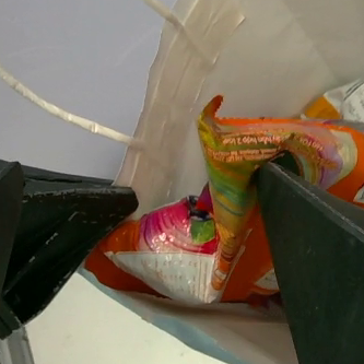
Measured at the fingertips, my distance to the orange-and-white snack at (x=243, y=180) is 1.5 in.
